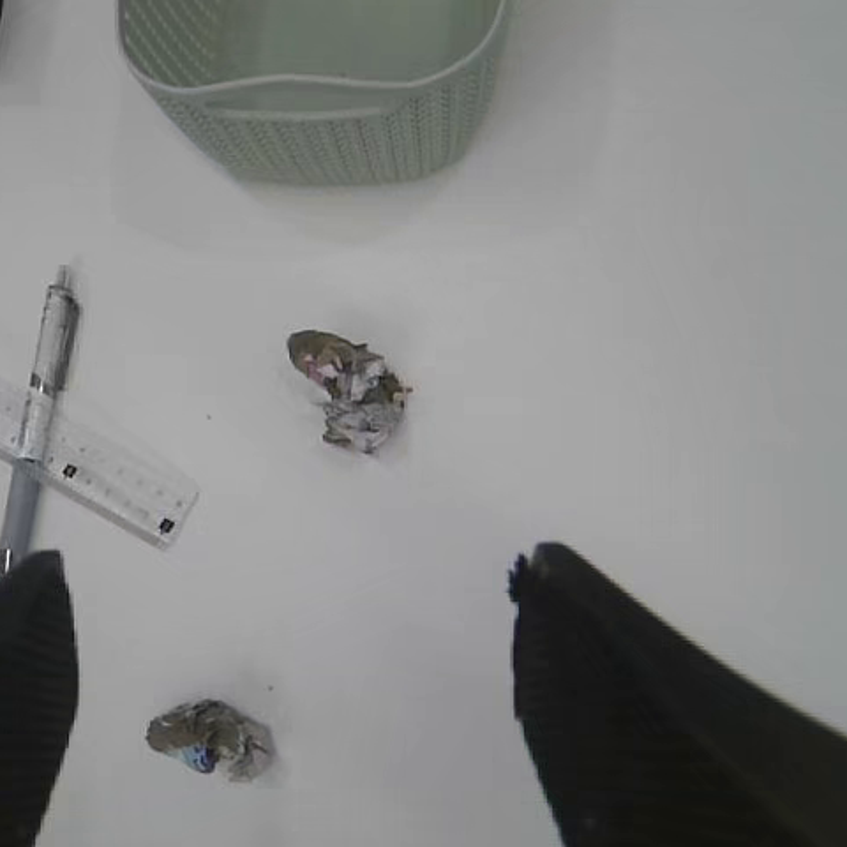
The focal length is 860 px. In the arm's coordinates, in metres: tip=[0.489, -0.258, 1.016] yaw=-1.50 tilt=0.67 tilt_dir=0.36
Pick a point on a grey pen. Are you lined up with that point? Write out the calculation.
Grey pen: pixel (60, 309)
Spot straight below the gripper: (407, 575)
Offset right in the picture ≈ -0.157 m
Offset up in the picture ≈ 0.122 m
Picture right, in the arm's axes = (cos(yaw), sin(yaw)) = (cos(-1.50), sin(-1.50)) = (0.071, -0.997)
Picture up, in the arm's axes = (-sin(yaw), cos(yaw)) = (0.997, 0.071)
Move = offset right × picture right + offset up × picture up = -0.157 × (0.071, -0.997) + 0.122 × (0.997, 0.071) = (0.110, 0.165) m
Target = tip + move = (0.489, -0.258) + (0.110, 0.165) = (0.599, -0.093) m
Distance to move = √(0.110² + 0.165²) = 0.198 m
Lined up (within 0.02 m)? 0.198 ≥ 0.02, so no
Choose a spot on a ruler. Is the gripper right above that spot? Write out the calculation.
Ruler: pixel (108, 475)
Spot straight below the gripper: (407, 575)
Offset right in the picture ≈ -0.130 m
Offset up in the picture ≈ 0.044 m
Picture right, in the arm's axes = (cos(yaw), sin(yaw)) = (cos(-1.50), sin(-1.50)) = (0.071, -0.997)
Picture up, in the arm's axes = (-sin(yaw), cos(yaw)) = (0.997, 0.071)
Move = offset right × picture right + offset up × picture up = -0.130 × (0.071, -0.997) + 0.044 × (0.997, 0.071) = (0.035, 0.133) m
Target = tip + move = (0.489, -0.258) + (0.035, 0.133) = (0.524, -0.125) m
Distance to move = √(0.035² + 0.133²) = 0.138 m
Lined up (within 0.02 m)? 0.138 ≥ 0.02, so no
